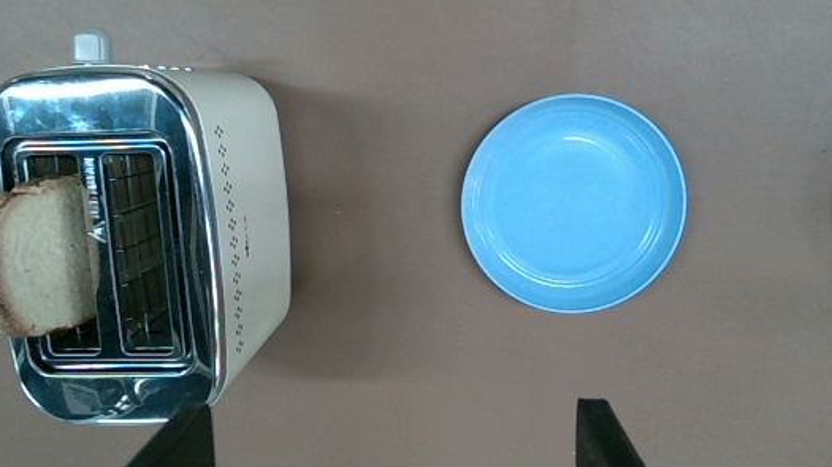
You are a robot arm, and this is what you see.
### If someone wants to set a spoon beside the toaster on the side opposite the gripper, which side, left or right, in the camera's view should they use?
left

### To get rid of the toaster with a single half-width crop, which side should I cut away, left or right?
left

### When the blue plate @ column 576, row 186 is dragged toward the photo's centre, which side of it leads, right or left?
left

